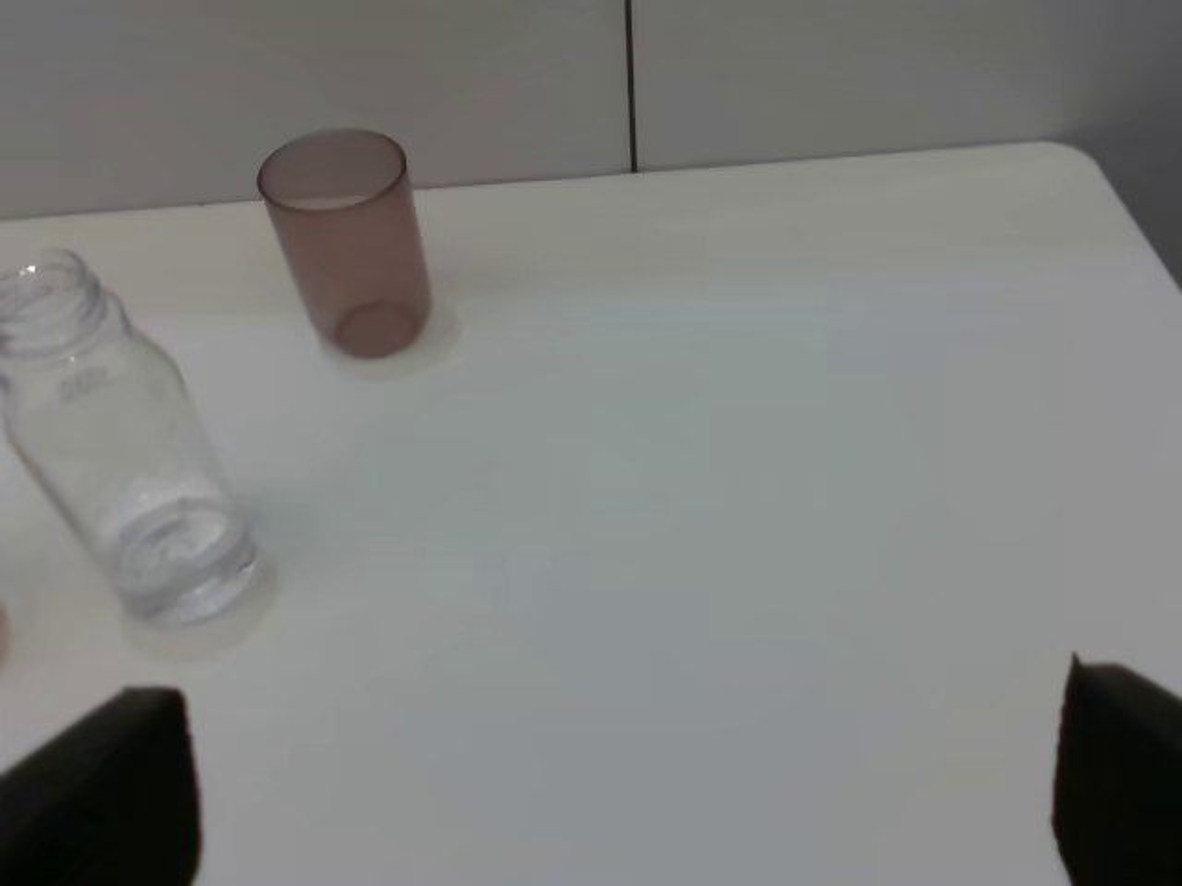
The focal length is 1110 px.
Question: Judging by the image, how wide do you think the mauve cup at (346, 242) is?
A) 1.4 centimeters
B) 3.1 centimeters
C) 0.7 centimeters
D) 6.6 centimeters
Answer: D) 6.6 centimeters

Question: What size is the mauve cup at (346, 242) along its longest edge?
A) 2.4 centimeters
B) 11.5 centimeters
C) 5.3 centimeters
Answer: B) 11.5 centimeters

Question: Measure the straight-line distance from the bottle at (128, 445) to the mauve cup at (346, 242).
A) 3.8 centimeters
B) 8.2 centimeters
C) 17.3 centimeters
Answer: C) 17.3 centimeters

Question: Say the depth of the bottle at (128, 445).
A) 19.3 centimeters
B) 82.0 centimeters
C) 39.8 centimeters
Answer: C) 39.8 centimeters

